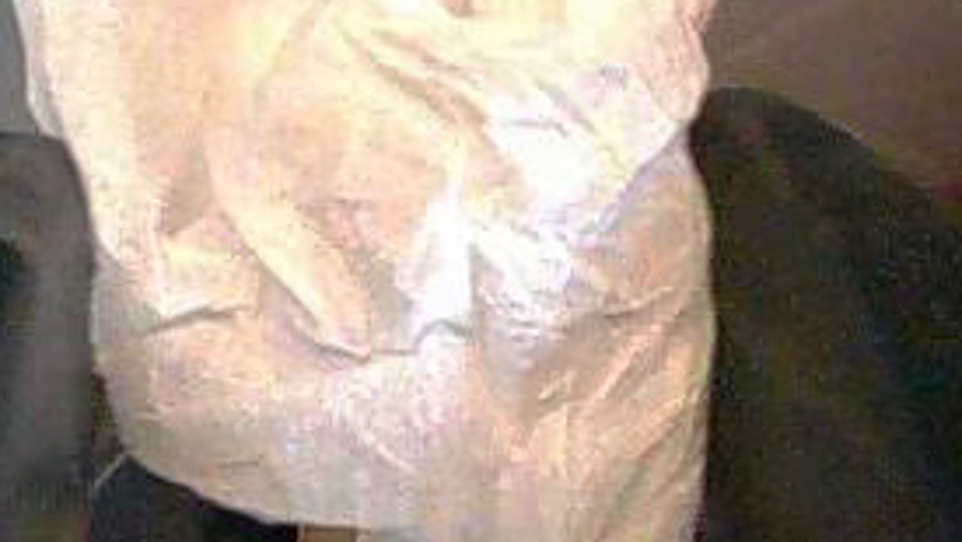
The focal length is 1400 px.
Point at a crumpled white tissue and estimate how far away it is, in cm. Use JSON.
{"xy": [372, 197], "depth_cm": 8.4}
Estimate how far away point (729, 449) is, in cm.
8.0
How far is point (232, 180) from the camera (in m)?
0.088
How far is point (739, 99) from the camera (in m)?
0.086
